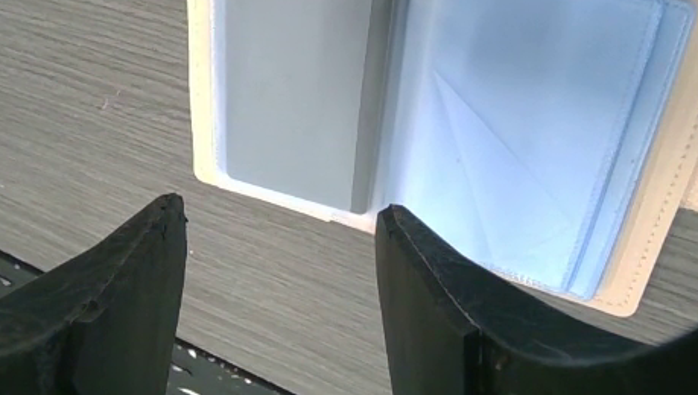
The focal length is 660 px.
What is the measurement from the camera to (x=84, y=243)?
316 mm

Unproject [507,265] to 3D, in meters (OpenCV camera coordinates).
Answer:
(0.050, 0.021, 0.218)

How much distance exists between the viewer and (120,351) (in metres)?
0.090

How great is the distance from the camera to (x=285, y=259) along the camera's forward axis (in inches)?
10.45

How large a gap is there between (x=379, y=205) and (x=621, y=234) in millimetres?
75

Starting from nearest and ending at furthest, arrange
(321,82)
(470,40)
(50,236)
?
(470,40), (321,82), (50,236)

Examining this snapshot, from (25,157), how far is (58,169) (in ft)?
0.069

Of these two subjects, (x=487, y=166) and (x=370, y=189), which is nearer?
(x=487, y=166)

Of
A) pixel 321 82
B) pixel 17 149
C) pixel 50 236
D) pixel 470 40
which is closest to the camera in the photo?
pixel 470 40

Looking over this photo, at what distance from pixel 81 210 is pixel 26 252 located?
0.208 ft

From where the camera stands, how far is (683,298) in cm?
20.8

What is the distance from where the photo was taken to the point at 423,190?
0.710ft

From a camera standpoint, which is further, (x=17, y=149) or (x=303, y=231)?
(x=17, y=149)

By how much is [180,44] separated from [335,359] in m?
0.144

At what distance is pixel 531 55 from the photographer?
18.1 centimetres

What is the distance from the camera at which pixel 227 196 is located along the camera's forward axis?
0.261 m

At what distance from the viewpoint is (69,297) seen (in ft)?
0.280

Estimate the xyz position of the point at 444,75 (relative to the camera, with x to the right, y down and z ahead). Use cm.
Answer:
(2.8, -3.6, 19.3)

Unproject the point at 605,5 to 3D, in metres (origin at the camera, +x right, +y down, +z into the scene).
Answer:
(0.064, -0.049, 0.167)

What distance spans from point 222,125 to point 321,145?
0.125ft

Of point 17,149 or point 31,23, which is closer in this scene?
point 31,23

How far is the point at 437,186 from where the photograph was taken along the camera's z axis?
0.700 ft

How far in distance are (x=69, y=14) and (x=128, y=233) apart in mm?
168
